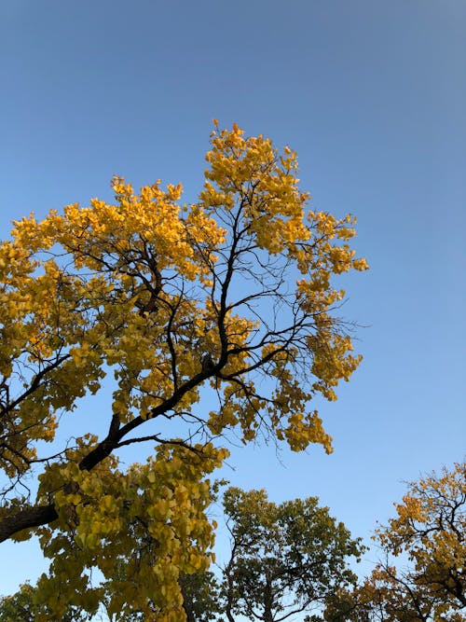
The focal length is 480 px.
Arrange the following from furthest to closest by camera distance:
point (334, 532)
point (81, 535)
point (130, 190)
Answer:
1. point (334, 532)
2. point (130, 190)
3. point (81, 535)

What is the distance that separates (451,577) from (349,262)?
13.1 meters

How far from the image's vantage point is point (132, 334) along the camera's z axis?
638 centimetres

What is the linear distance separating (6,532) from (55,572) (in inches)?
50.2

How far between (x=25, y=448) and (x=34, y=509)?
3712 millimetres

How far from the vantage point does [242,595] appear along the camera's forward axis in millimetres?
21516

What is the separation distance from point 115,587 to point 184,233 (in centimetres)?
559

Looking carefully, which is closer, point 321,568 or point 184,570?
point 184,570

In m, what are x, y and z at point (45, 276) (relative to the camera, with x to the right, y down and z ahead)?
(-2.65, -0.49, 6.80)

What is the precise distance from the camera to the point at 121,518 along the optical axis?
5.32 metres

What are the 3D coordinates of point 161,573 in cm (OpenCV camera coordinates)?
(-74, 272, 500)

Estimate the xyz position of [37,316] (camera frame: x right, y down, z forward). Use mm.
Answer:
(-3634, 104, 8969)

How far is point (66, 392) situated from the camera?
7.76 m

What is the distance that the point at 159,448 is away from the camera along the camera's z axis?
24.2 feet

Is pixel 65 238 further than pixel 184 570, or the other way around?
pixel 65 238

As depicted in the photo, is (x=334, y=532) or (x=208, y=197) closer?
(x=208, y=197)

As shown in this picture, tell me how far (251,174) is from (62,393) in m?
4.53

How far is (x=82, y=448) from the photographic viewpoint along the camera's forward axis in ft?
27.6

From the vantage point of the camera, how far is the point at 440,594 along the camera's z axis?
17031 millimetres

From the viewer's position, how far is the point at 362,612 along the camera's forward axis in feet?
67.5

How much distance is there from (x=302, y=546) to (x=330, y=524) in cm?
163

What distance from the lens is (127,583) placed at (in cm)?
540

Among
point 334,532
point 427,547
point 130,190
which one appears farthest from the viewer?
point 334,532
